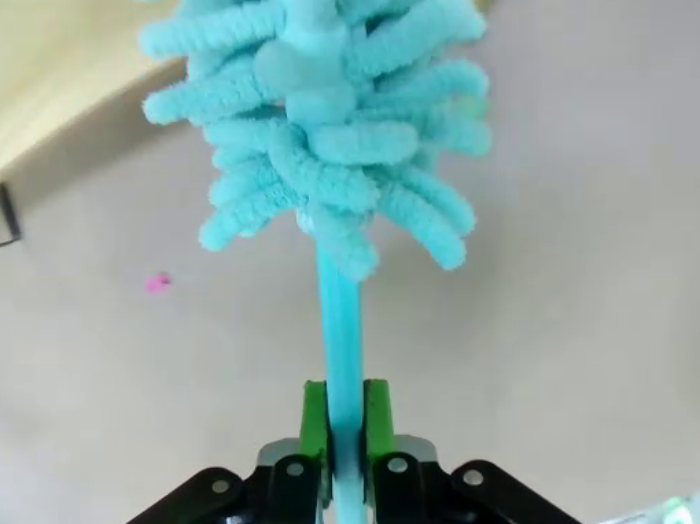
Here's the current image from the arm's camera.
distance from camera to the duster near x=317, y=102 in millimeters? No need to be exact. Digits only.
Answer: 108
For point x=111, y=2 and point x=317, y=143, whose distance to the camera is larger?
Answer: point x=111, y=2
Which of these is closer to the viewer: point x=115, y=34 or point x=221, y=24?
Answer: point x=221, y=24
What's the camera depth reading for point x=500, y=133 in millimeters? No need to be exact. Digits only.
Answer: 288
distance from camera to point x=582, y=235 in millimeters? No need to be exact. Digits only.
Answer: 294
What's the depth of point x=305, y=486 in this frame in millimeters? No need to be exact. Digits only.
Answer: 97
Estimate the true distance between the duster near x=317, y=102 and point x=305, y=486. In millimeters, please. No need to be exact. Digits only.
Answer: 84
